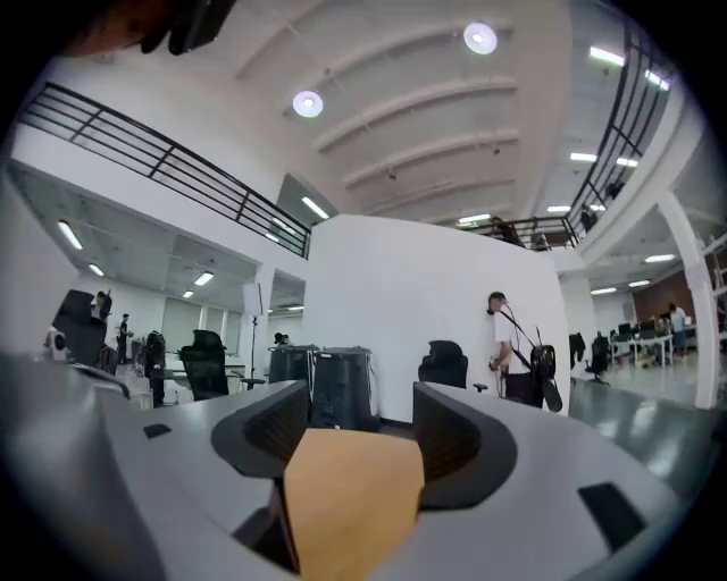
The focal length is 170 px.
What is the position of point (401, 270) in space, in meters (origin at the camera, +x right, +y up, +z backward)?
(0.562, 0.369, -2.405)

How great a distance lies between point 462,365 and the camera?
118.0 centimetres

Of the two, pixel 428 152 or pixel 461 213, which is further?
pixel 461 213

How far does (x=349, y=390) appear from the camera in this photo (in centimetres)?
161.9

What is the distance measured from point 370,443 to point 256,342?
228.1 centimetres

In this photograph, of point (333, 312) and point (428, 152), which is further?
point (428, 152)

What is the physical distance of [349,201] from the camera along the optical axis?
5.173 metres

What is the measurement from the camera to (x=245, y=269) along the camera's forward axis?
10.088 feet

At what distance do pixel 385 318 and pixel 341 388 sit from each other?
1.096 m

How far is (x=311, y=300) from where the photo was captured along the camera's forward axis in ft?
10.084

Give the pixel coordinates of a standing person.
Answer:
(512, 347)

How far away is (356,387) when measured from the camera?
166.8 cm

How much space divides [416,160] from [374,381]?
5.725 m

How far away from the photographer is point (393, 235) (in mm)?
2597

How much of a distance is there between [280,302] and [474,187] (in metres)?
7.786

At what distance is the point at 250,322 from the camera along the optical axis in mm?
2270

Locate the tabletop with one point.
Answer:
(352, 487)

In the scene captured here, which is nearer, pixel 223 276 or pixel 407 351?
pixel 407 351

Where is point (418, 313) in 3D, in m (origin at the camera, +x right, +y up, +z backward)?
(0.729, -0.224, -2.158)
